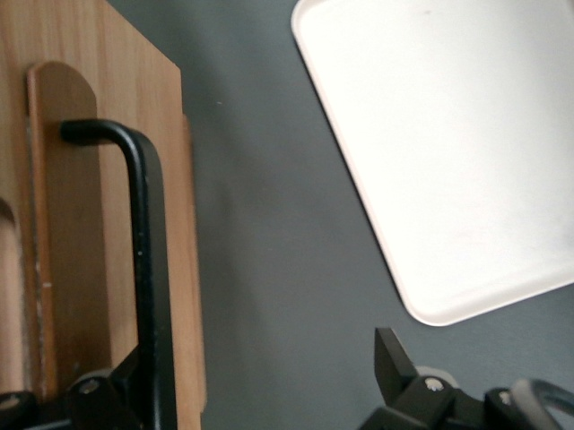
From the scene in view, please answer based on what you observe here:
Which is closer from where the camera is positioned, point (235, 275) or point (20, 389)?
point (20, 389)

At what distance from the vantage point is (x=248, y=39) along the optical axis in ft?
1.276

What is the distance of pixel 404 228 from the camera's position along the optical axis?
0.373 meters

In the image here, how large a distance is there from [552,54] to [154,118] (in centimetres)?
39.1

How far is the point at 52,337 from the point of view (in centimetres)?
11.8

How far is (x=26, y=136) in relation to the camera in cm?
12.2

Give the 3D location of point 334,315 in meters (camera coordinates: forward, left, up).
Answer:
(0.388, -0.048, -0.113)

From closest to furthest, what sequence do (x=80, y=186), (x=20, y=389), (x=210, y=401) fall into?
1. (x=20, y=389)
2. (x=80, y=186)
3. (x=210, y=401)

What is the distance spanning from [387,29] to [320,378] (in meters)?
0.395

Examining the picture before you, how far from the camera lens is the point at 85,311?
135 millimetres

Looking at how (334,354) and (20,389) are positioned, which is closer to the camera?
(20,389)

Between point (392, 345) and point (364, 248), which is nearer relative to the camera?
point (392, 345)

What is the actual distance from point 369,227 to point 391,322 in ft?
0.353

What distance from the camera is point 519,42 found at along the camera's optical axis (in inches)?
13.94

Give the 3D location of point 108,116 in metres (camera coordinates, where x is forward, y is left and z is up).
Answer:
(0.171, 0.091, 0.050)

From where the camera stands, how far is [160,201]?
132 millimetres

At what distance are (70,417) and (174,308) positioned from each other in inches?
5.26

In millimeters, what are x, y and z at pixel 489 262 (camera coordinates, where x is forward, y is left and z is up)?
(364, -210, -50)

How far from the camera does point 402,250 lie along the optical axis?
1.228 ft

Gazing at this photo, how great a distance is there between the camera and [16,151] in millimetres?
118

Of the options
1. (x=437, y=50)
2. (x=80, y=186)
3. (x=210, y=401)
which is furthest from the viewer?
(x=210, y=401)

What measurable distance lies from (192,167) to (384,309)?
0.269 meters

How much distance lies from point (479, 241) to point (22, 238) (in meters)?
0.383
